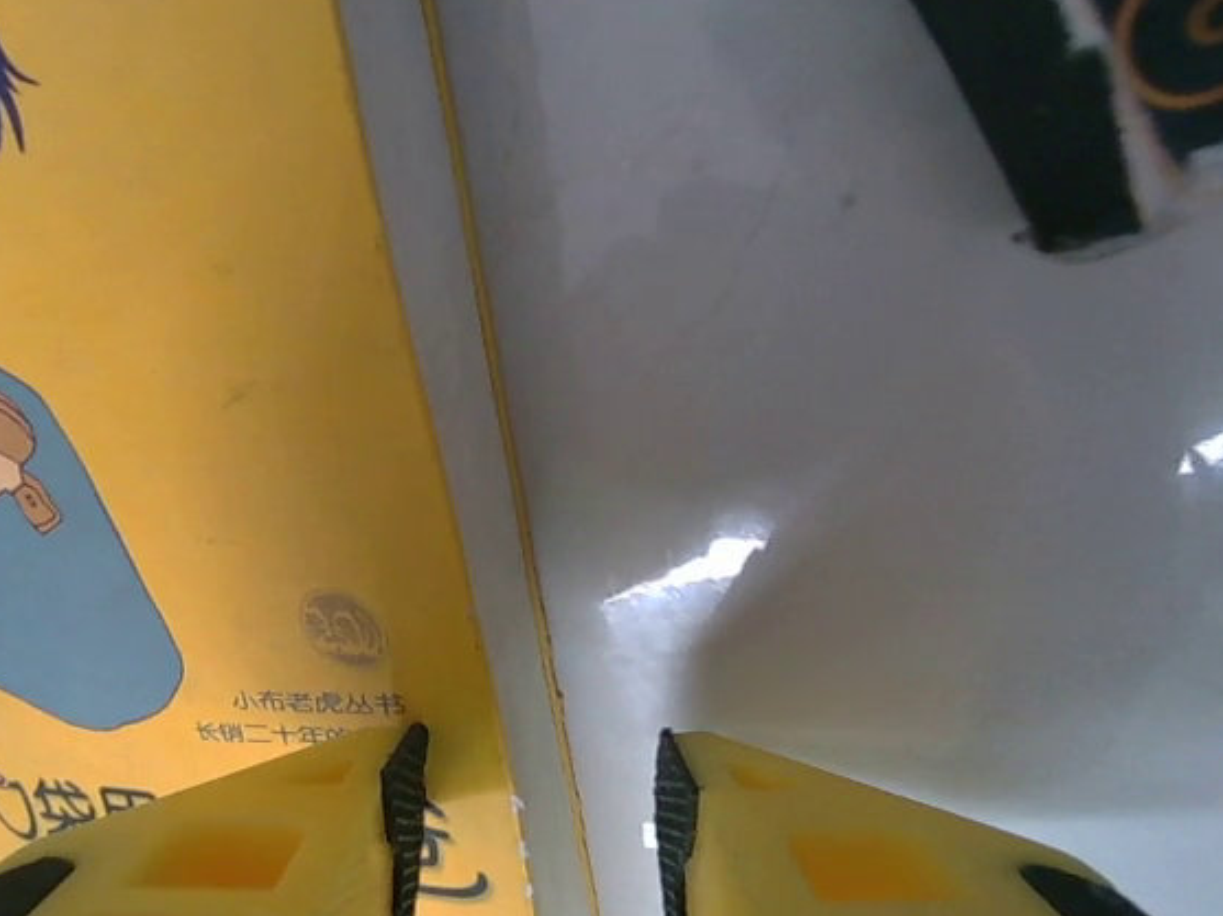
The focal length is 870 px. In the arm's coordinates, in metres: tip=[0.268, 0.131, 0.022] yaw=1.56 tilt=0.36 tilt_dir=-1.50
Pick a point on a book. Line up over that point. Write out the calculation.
Book: pixel (117, 374)
Spot straight below the gripper: (541, 770)
Offset right in the picture ≈ -0.040 m
Offset up in the picture ≈ 0.044 m
Picture right, in the arm's axes = (cos(yaw), sin(yaw)) = (cos(1.56), sin(1.56)) = (0.011, 1.000)
Picture up, in the arm's axes = (-sin(yaw), cos(yaw)) = (-1.000, 0.011)
Move = offset right · picture right + offset up · picture up = -0.040 · (0.011, 1.000) + 0.044 · (-1.000, 0.011) = (-0.044, -0.040) m
New position = tip + move = (0.268, 0.131) + (-0.044, -0.040) = (0.224, 0.091) m
Length of the move = √((-0.044)² + (-0.040)²) = 0.059 m
Lined up already (within 0.02 m)? 0.059 ≥ 0.02, so no
